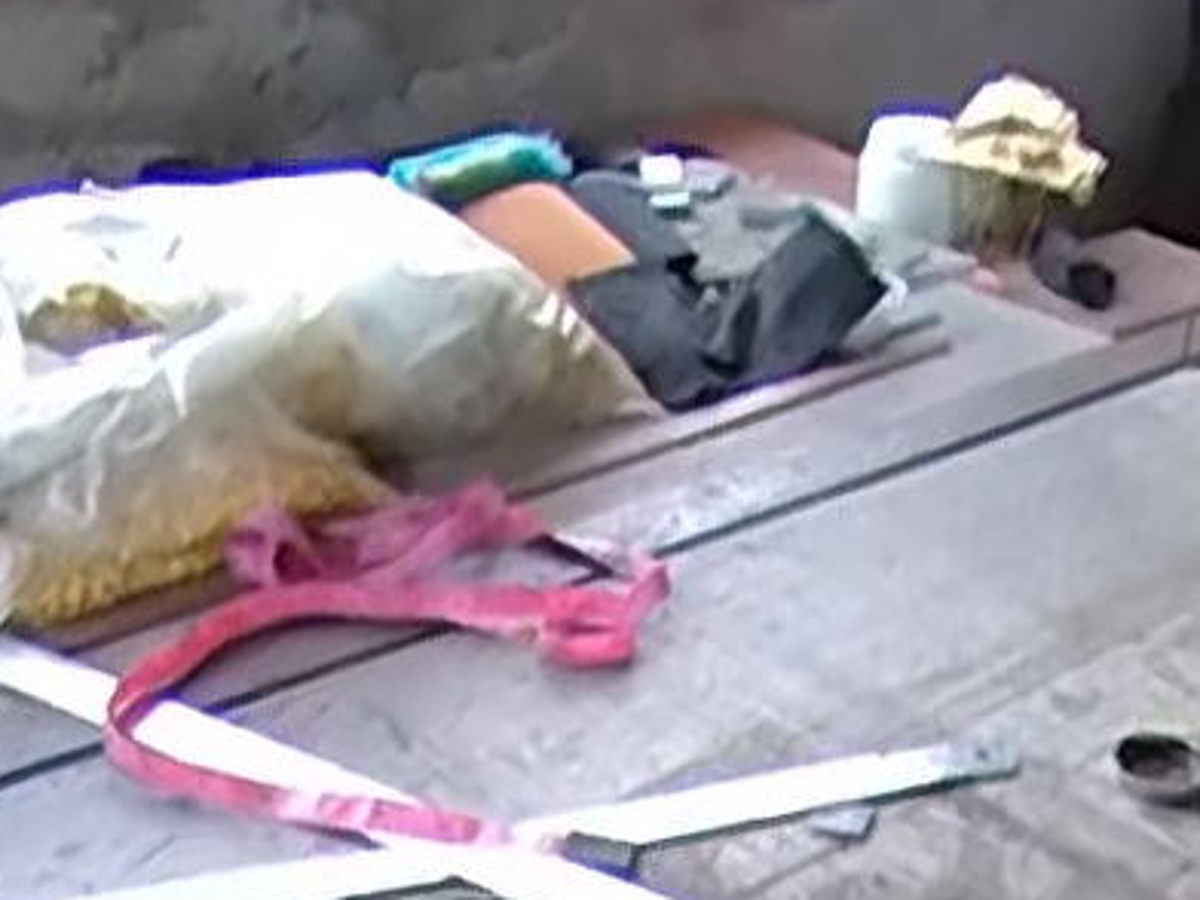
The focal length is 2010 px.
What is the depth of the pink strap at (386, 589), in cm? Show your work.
Opposite edges: (132, 665), (626, 665)
Actual span ≈ 21.2 cm
Apparent span = 626 - 132 = 494 px
Depth = focal length × actual span / apparent span = 2010 × 21.2 / 494 = 86.3 cm
